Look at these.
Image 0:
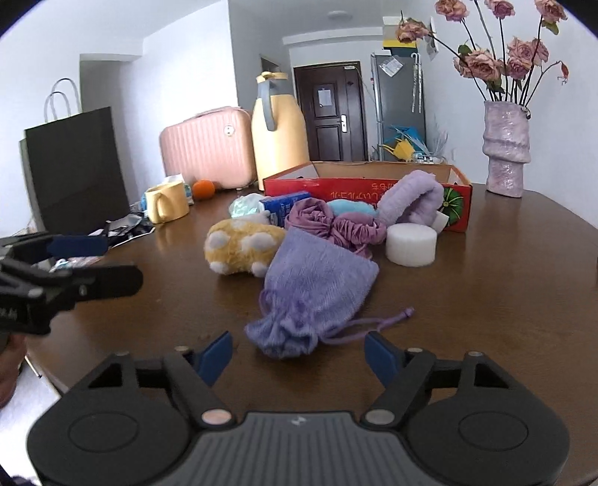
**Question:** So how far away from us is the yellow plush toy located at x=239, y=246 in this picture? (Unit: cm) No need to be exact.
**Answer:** Roughly 27 cm.

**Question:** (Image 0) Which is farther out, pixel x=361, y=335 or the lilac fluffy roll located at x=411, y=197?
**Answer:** Farther: the lilac fluffy roll located at x=411, y=197

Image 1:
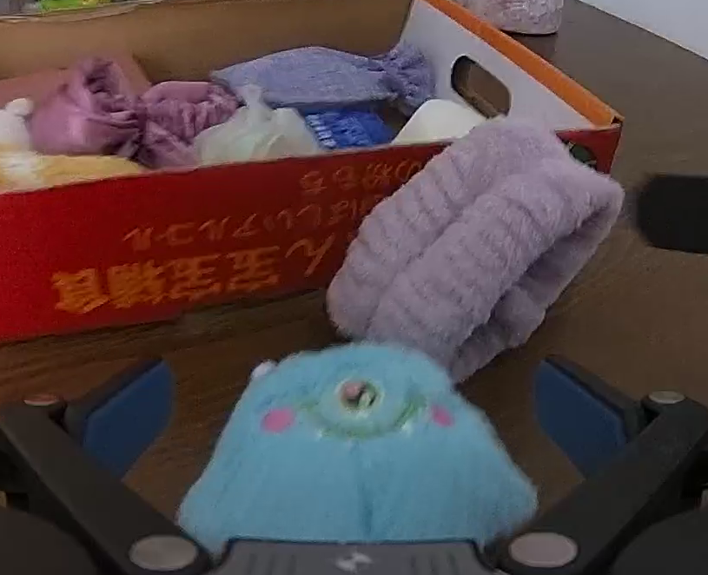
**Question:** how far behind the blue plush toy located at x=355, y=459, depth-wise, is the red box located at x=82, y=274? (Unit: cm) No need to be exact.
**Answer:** About 5 cm.

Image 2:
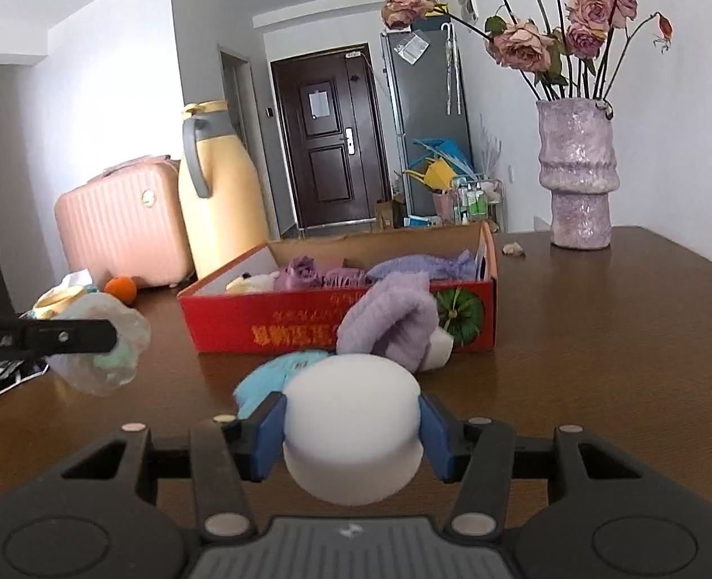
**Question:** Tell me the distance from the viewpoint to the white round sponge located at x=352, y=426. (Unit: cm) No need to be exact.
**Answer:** It's roughly 12 cm from the lens.

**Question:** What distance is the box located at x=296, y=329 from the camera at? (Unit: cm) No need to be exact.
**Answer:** The camera is 39 cm from the box located at x=296, y=329.

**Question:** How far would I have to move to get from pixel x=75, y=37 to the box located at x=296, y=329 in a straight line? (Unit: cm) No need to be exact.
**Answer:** It comes to 368 cm.

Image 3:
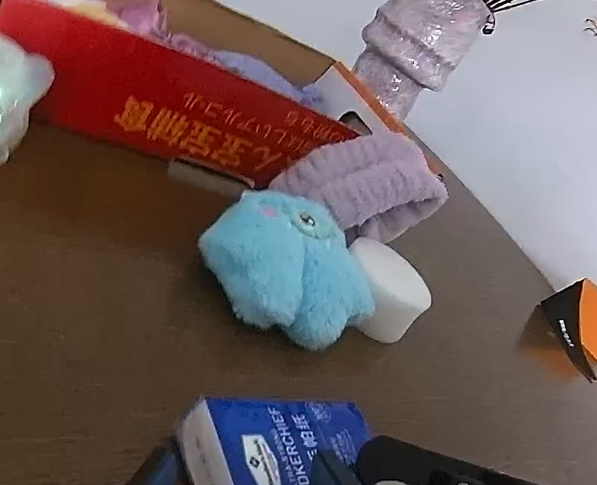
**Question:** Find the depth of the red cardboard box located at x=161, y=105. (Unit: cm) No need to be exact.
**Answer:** Close to 30 cm.

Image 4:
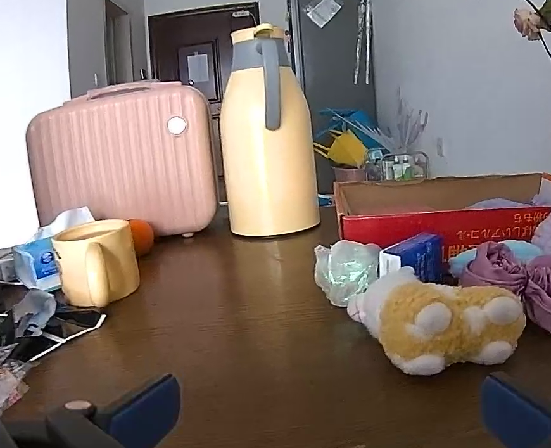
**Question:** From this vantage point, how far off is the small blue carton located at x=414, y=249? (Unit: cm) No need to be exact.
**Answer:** Somewhere near 39 cm.

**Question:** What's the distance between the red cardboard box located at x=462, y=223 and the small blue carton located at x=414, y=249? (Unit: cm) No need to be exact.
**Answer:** They're about 8 cm apart.

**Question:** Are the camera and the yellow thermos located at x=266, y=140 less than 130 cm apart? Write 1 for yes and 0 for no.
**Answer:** 1

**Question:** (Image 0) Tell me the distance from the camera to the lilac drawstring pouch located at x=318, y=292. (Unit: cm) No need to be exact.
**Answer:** Estimated at 19 cm.

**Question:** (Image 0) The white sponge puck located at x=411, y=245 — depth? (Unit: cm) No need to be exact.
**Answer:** It's about 27 cm away.

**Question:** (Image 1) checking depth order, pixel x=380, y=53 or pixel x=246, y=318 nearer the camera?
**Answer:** Pixel x=246, y=318, it seems.

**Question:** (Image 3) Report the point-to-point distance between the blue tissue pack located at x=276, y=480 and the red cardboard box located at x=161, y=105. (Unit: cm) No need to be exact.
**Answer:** Roughly 22 cm in a straight line.

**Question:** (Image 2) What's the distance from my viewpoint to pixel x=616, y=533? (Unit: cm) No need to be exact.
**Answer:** It's roughly 5 cm from the lens.

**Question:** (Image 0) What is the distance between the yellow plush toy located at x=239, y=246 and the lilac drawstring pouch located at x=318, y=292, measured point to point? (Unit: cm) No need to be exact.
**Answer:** Straight line: 12 cm.

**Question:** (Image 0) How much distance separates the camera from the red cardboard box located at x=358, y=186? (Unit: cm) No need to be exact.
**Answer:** Looks like 37 cm.

